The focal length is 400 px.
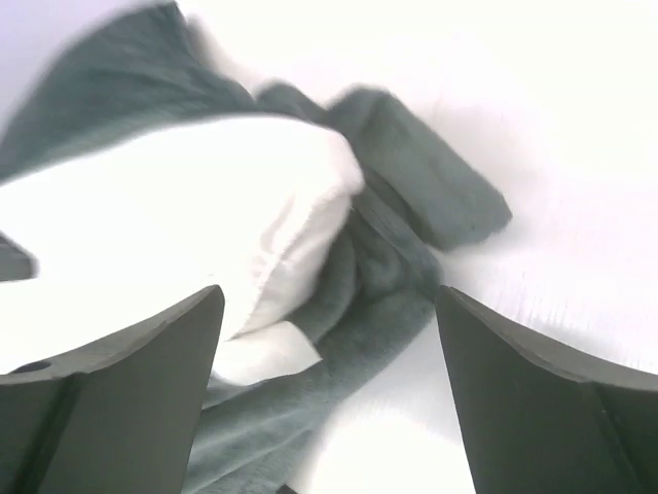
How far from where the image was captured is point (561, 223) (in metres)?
0.297

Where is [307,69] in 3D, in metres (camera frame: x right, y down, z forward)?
(-0.028, -0.222, 0.486)

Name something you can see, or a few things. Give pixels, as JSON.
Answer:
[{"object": "pillow", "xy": [186, 196]}]

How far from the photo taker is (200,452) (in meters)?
0.230

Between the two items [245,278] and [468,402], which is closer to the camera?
[468,402]

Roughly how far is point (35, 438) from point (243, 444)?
0.206 m

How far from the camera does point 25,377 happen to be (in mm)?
68

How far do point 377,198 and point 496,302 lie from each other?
0.133 metres

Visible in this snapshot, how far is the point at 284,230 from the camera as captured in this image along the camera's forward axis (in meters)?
0.191

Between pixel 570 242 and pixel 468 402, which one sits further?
pixel 570 242

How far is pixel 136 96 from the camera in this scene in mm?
359

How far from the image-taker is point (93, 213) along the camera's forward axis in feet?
0.716

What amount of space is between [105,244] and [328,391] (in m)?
0.154

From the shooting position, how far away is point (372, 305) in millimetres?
267

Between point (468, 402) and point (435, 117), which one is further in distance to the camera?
point (435, 117)

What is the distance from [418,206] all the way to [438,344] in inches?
5.35

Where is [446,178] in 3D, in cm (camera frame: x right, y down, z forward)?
(6.9, -4.3, 23.6)

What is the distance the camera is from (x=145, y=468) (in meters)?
0.090
